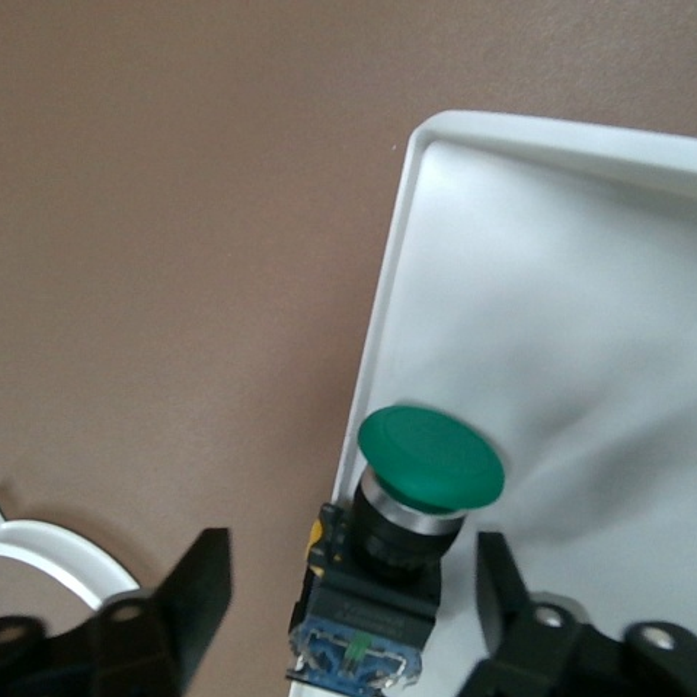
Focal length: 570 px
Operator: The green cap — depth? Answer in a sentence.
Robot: The distance from the camera to the green cap is 139 millimetres.
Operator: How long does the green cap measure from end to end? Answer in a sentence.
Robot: The maximum extent of the green cap is roughly 39 millimetres.
